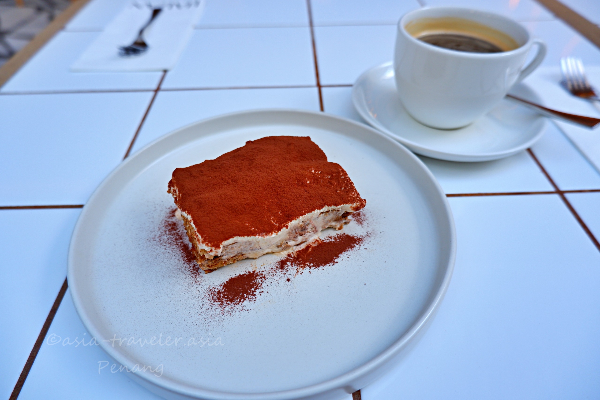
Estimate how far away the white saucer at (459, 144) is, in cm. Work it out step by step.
Edge pixels: (353, 87), (531, 145)
True size ≈ 15.5 cm
Size in the image = sqrt((531 - 353)^2 + (145 - 87)^2) = 187 px
Focal length ≈ 380 px
Distance from the camera = focal length * true size / size in the image = 380 * 15.5 / 187 = 31.5 cm
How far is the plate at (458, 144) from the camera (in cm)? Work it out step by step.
Edge pixels: (354, 83), (534, 142)
True size ≈ 15.6 cm
Size in the image = sqrt((534 - 354)^2 + (142 - 83)^2) = 189 px
Distance from the camera = focal length * true size / size in the image = 380 * 15.6 / 189 = 31.4 cm
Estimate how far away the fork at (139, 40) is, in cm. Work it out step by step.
Edge pixels: (161, 8), (119, 55)
True size ≈ 7.5 cm
Size in the image = sqrt((161 - 119)^2 + (55 - 8)^2) = 63 px
Distance from the camera = focal length * true size / size in the image = 380 * 7.5 / 63 = 45.2 cm
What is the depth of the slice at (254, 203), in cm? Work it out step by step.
Edge pixels: (186, 233), (347, 173)
True size ≈ 10.3 cm
Size in the image = sqrt((347 - 186)^2 + (233 - 173)^2) = 172 px
Distance from the camera = focal length * true size / size in the image = 380 * 10.3 / 172 = 22.8 cm
